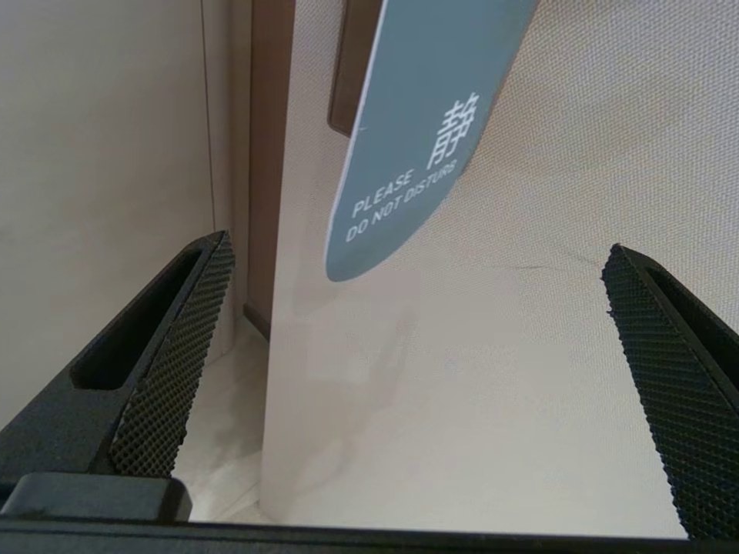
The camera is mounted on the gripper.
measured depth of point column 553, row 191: 9 in
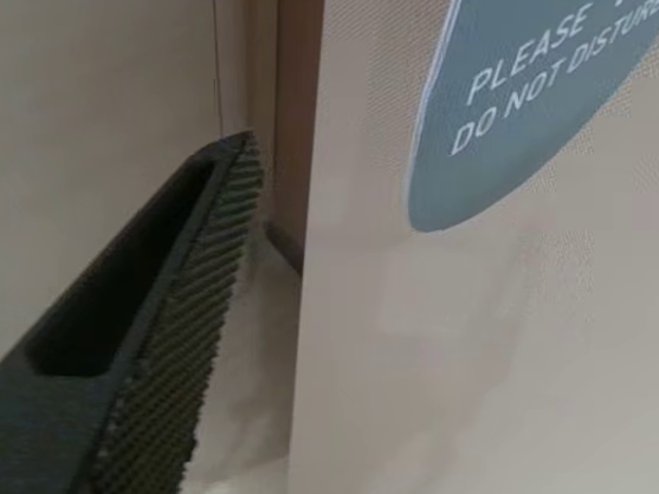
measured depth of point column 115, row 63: 26 in
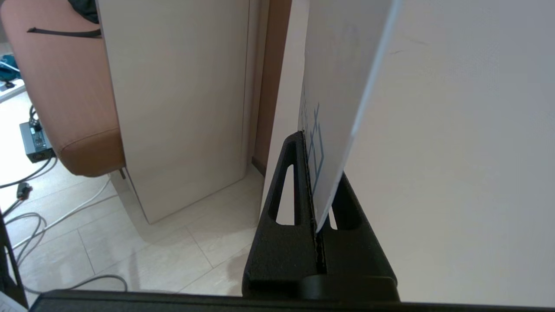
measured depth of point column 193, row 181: 40 in
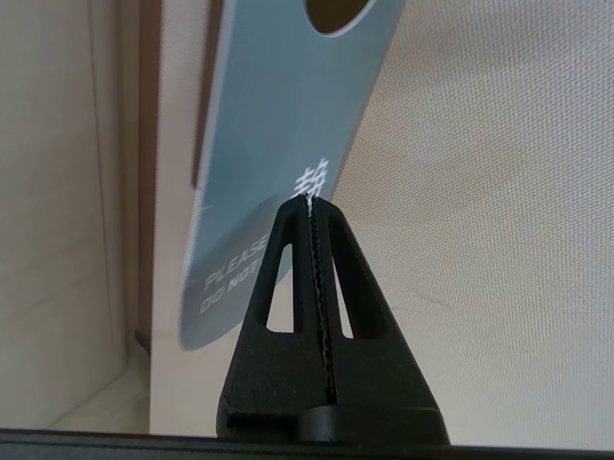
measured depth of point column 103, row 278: 29 in
